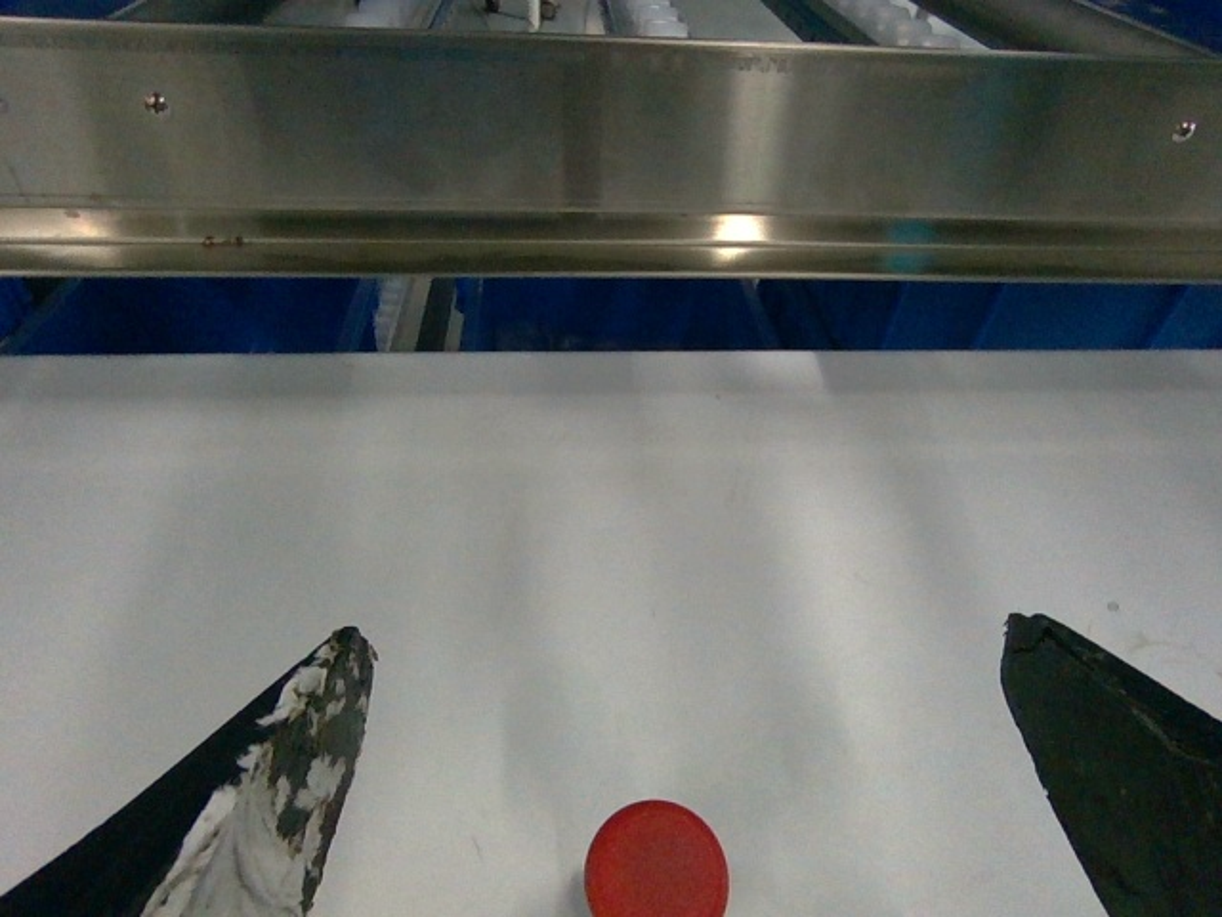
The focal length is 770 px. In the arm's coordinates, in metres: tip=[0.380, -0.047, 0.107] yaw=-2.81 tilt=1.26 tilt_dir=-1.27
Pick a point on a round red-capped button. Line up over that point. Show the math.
Round red-capped button: at (655, 860)
Going straight down, the gripper lands at: (628, 889)
Error right in the image ≈ 0.008 m
Error up in the image ≈ 0.007 m
Image right, in the arm's axes = (cos(yaw), sin(yaw)) = (cos(-2.81), sin(-2.81)) = (-0.946, -0.326)
Image up, in the arm's axes = (-sin(yaw), cos(yaw)) = (0.326, -0.946)
Move = error right * image right + error up * image up = 0.008 * (-0.946, -0.326) + 0.007 * (0.326, -0.946) = (-0.005, -0.009) m
Target = tip + move = (0.380, -0.047) + (-0.005, -0.009) = (0.375, -0.056) m
Distance to move = sqrt((-0.005)^2 + (-0.009)^2) = 0.010 m
Already lined up (within 0.02 m)? 0.010 < 0.02, so yes
